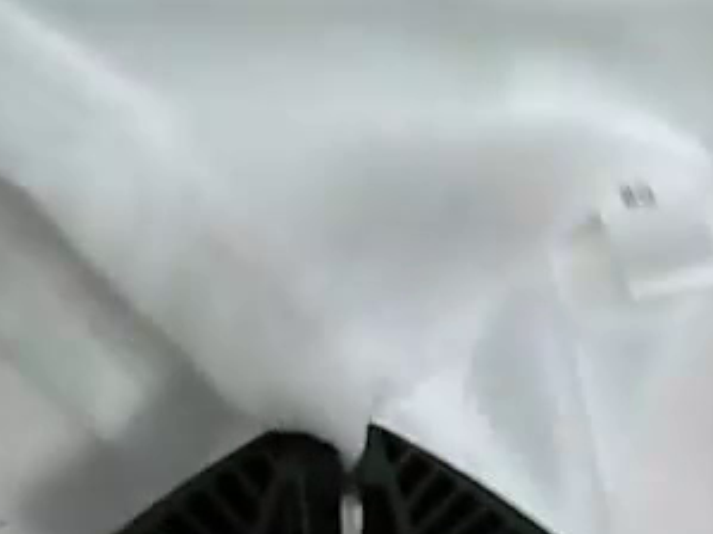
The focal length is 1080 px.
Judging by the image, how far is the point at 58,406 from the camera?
0.18m

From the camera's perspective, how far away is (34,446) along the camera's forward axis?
182 millimetres

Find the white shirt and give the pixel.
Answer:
[354, 89]

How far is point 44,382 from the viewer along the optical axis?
0.562ft

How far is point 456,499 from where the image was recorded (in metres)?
0.12

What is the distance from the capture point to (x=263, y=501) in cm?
11.5

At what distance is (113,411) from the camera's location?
0.17m

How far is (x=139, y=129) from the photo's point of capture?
0.14 metres

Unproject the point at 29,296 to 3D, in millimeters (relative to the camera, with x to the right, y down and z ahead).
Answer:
(-48, 4, 160)

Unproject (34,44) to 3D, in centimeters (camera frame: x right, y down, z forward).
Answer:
(-4.1, -2.8, 13.9)

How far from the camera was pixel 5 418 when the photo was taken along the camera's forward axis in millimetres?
178
